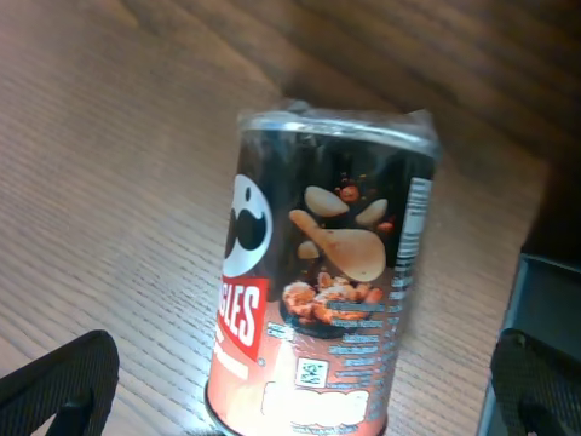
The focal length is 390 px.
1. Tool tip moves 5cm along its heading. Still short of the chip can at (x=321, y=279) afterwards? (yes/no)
No.
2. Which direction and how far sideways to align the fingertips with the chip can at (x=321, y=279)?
Right by 0.6cm.
